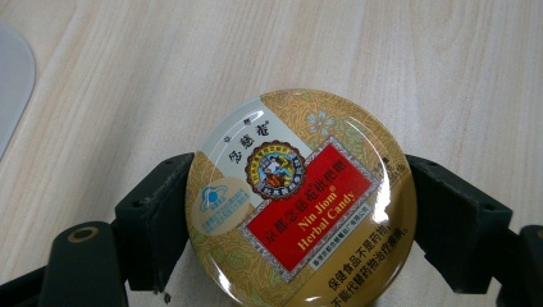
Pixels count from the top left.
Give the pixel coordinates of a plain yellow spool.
I don't see any plain yellow spool in this image.
